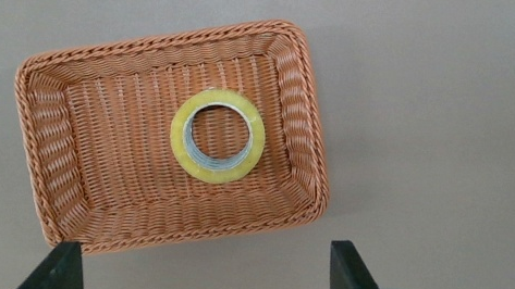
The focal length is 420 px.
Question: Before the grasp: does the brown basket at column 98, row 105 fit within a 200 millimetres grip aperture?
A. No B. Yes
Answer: A.

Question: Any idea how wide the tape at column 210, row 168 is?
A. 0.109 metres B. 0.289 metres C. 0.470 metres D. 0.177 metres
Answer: A.

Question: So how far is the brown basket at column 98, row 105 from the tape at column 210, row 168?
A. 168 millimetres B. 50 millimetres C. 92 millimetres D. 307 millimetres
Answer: A.

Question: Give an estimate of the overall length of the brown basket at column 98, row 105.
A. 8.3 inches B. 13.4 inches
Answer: B.

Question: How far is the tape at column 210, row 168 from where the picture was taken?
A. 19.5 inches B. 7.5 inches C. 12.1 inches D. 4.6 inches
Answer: A.

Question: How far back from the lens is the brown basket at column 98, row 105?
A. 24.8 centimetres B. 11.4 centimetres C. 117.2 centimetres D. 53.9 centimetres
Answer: D.

